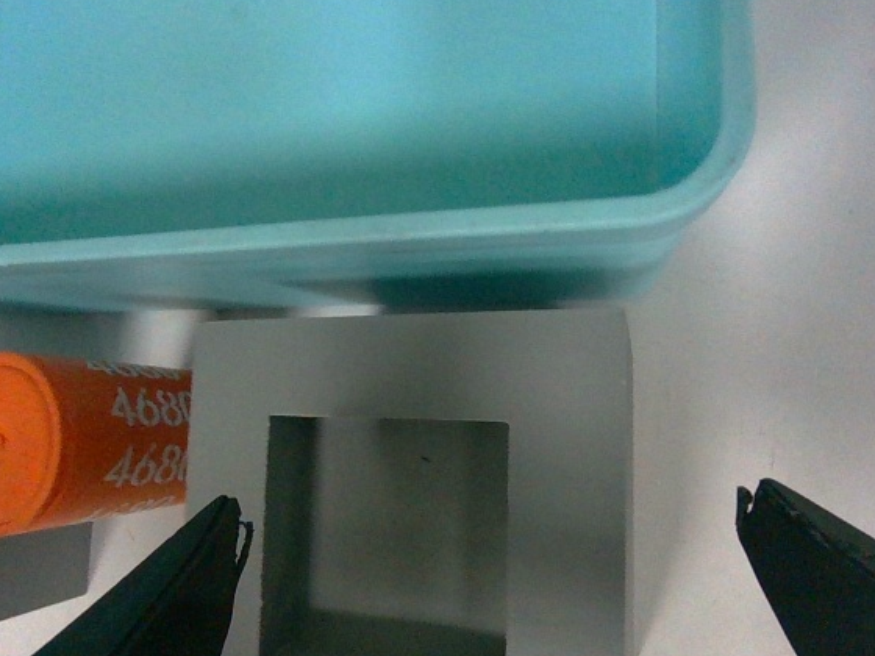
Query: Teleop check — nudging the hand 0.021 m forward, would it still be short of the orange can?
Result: Yes.
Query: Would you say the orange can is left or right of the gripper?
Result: Pretty sure it's left.
